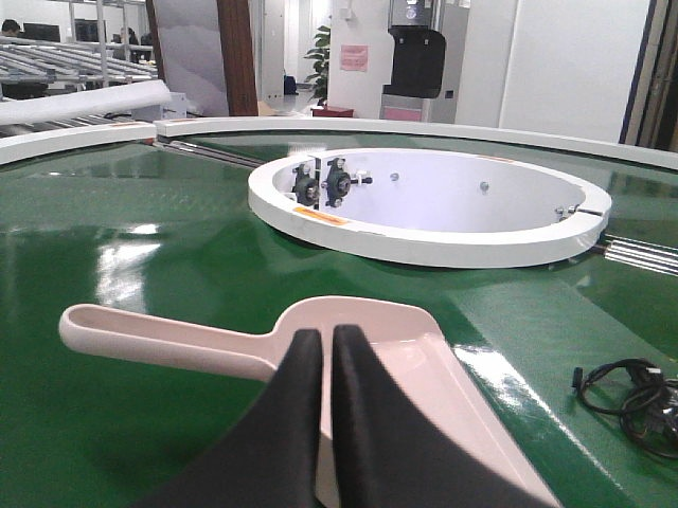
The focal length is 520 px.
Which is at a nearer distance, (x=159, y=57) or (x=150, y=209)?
(x=150, y=209)

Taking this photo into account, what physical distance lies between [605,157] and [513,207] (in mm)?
568

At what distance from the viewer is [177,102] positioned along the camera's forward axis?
188.9cm

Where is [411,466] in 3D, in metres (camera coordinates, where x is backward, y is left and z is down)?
(-0.071, -0.012, 0.032)

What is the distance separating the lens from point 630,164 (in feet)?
4.489

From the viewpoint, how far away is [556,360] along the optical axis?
17.99 inches

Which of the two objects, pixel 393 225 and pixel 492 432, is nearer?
pixel 492 432

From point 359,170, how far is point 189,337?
0.863 metres

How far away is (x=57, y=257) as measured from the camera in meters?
0.612

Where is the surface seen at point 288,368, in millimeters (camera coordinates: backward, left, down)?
(-103, 7, 27)

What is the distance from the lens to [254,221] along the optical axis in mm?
759

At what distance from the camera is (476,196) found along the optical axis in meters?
1.150

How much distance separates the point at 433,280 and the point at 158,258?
1.066ft

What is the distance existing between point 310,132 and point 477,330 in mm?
1201

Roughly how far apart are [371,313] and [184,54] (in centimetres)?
191.4

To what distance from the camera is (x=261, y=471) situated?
70 millimetres

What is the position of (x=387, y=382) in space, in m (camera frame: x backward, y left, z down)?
(-0.096, -0.011, 0.028)

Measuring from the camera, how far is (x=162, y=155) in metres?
1.186

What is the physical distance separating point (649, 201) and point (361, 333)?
1.087 meters

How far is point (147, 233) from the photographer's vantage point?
27.51 inches

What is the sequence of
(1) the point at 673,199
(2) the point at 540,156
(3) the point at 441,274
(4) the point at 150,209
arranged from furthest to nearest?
1. (2) the point at 540,156
2. (1) the point at 673,199
3. (4) the point at 150,209
4. (3) the point at 441,274

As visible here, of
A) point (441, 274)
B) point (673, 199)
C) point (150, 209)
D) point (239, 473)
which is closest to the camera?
point (239, 473)

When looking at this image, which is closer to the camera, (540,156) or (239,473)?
(239,473)
